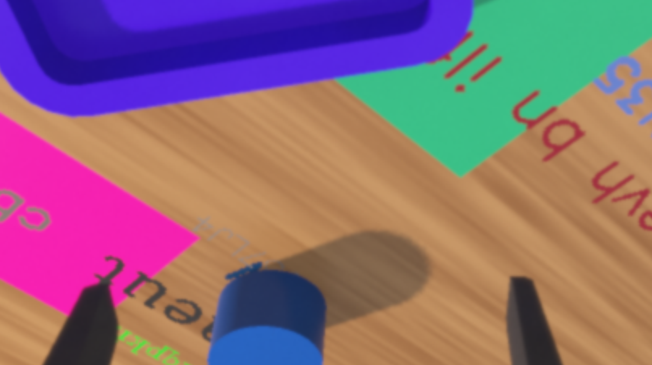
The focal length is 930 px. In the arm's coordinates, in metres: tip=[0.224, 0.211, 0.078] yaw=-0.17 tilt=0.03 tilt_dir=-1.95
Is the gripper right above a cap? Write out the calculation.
Cap: at (267, 335)
Going straight down, the gripper lands at: (331, 62)
Offset right in the picture ~ -0.015 m
Offset up in the picture ~ -0.060 m
Picture right, in the arm's axes = (cos(yaw), sin(yaw)) = (cos(-0.17), sin(-0.17)) = (0.986, -0.169)
Picture up, in the arm's axes = (-sin(yaw), cos(yaw)) = (0.169, 0.986)
Move = offset right * picture right + offset up * picture up = -0.015 * (0.986, -0.169) + (-0.060) * (0.169, 0.986) = (-0.025, -0.057) m
Target = tip + move = (0.224, 0.211) + (-0.025, -0.057) = (0.199, 0.154) m
Distance to move = sqrt((-0.025)**2 + (-0.057)**2) = 0.062 m
Lined up (within 0.02 m)? 0.062 >= 0.02, so no
